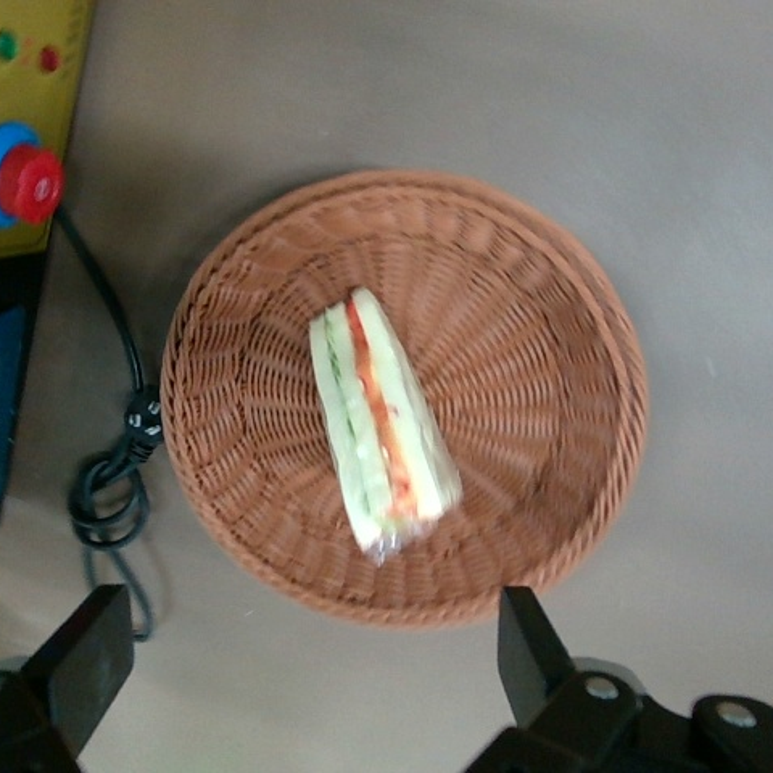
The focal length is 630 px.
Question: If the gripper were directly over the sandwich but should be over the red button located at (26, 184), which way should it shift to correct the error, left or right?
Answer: left

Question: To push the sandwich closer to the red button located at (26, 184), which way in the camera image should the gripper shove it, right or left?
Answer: left

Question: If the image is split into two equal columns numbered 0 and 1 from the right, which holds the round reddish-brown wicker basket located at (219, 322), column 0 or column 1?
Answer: column 1

